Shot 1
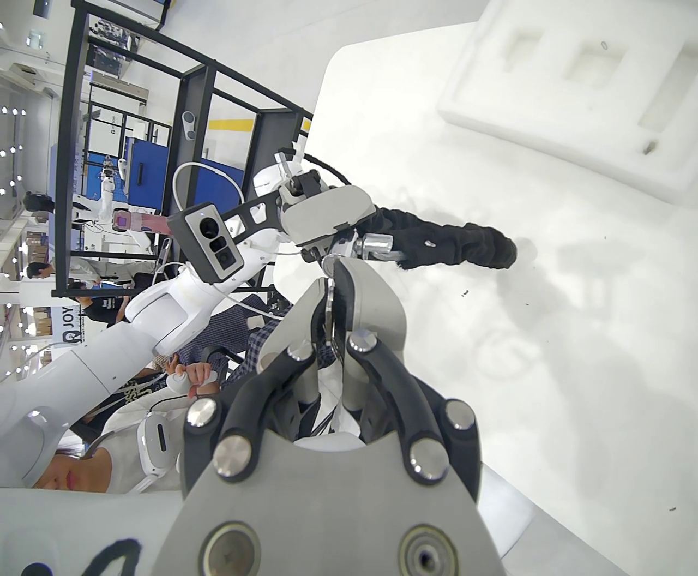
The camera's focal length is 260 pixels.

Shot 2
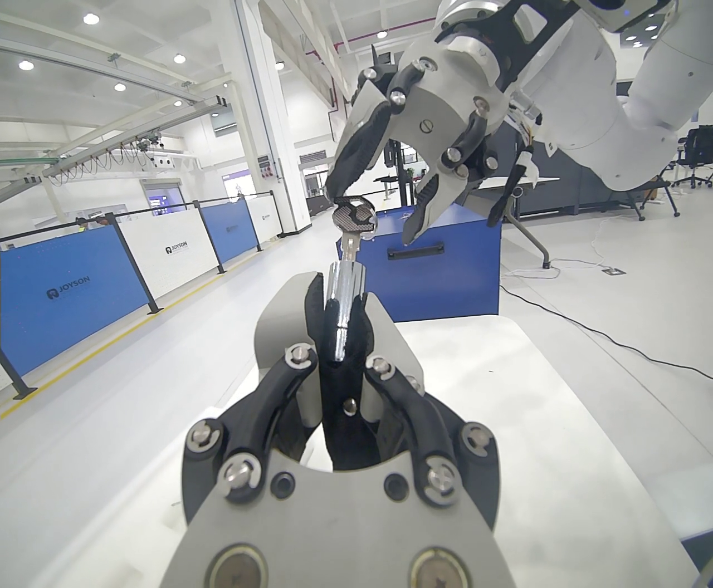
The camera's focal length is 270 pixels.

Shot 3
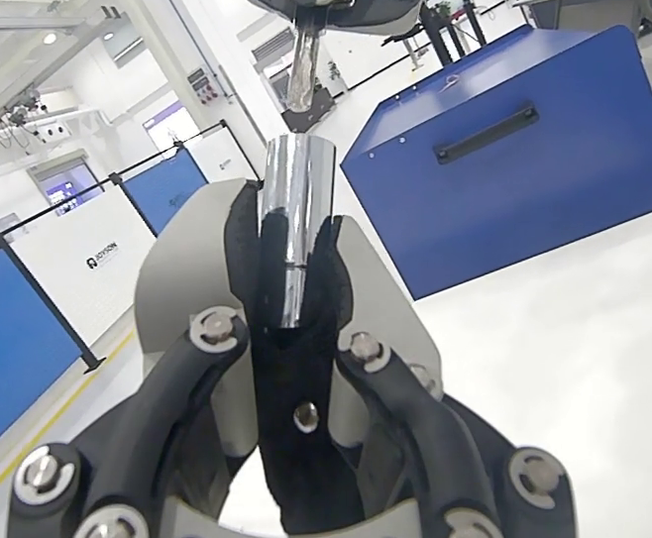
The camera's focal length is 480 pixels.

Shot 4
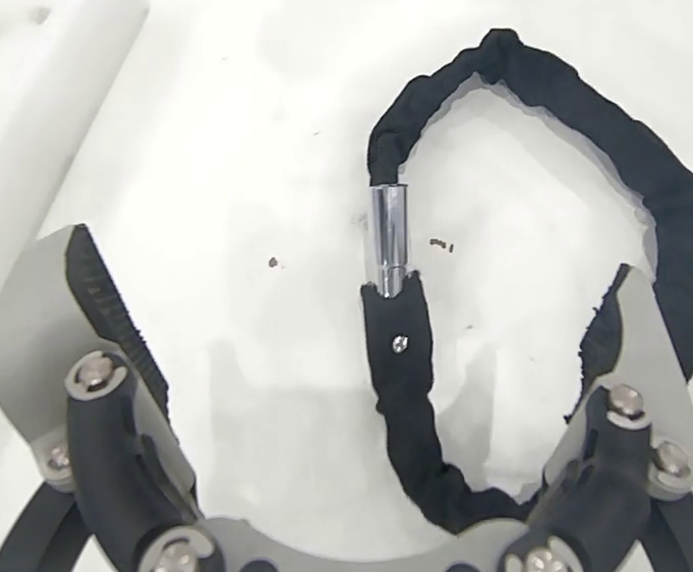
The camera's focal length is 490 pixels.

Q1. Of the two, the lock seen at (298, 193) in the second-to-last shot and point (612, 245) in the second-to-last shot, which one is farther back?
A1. point (612, 245) in the second-to-last shot

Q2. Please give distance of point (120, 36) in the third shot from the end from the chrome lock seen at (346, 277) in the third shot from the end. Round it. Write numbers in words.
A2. five hundred ninety-seven centimetres

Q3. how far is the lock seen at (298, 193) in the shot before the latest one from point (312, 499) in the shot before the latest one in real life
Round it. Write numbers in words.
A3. seven centimetres

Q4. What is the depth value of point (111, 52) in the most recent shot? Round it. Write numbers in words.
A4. twenty-seven centimetres

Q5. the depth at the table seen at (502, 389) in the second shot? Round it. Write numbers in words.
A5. forty-three centimetres

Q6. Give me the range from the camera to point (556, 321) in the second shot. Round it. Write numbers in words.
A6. one hundred fifty-seven centimetres

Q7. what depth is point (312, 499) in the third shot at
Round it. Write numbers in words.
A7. eleven centimetres

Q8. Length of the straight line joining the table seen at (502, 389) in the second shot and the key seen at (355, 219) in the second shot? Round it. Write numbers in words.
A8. forty-three centimetres

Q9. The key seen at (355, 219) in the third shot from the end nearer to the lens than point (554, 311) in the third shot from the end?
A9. yes

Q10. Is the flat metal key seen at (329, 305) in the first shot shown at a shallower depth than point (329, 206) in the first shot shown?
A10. yes

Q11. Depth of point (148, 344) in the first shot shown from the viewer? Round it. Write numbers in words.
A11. forty-two centimetres

